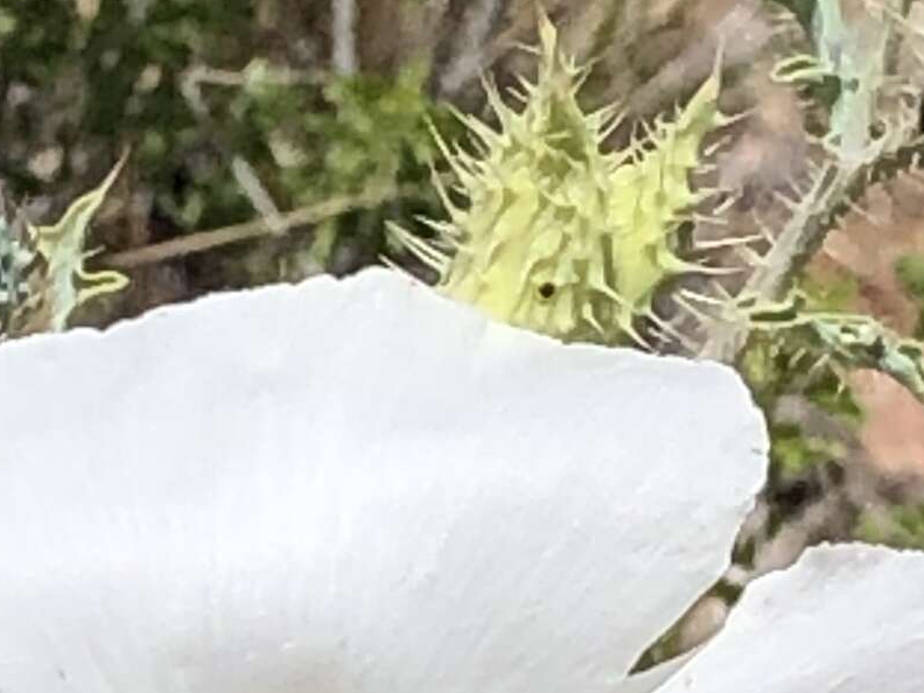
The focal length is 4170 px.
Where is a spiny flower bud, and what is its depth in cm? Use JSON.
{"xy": [565, 208], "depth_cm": 23.8}
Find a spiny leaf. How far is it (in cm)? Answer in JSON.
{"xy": [817, 9], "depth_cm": 25.4}
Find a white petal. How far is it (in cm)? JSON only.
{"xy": [312, 566], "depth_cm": 23.6}
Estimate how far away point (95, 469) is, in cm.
23.3
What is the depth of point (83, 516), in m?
0.234
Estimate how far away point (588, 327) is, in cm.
23.9
